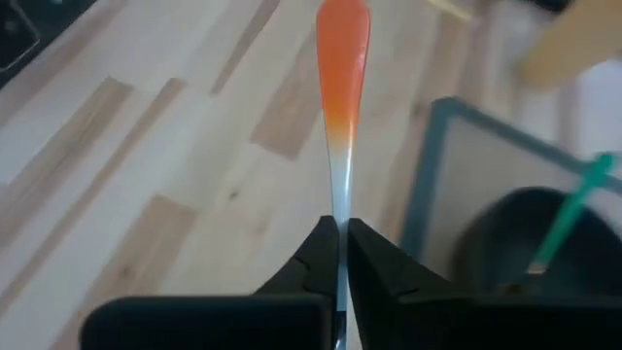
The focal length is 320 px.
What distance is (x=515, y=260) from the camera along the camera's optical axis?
257 millimetres

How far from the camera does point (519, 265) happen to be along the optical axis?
0.846 ft

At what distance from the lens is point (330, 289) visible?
60mm

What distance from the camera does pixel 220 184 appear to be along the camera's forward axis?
0.825ft

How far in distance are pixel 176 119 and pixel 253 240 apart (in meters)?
0.12

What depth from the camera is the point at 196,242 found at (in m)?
0.23

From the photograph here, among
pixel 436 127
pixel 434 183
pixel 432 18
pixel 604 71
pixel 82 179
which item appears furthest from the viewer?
pixel 604 71

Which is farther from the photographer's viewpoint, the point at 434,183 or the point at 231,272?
the point at 434,183

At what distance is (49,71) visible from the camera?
251 millimetres

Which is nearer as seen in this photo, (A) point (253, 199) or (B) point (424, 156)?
(A) point (253, 199)

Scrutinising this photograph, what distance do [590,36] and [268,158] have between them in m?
0.35

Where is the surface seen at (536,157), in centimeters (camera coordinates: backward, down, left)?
(-34.6, -2.1, -25.0)

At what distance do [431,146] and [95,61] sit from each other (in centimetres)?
31.4

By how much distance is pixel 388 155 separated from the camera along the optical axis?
30.0 cm

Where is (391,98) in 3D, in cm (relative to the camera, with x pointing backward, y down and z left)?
(-32.7, -8.1, -8.3)

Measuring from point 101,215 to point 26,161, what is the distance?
0.07 m

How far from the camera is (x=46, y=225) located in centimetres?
21.3

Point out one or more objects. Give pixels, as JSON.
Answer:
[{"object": "pale shaft", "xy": [339, 208]}]
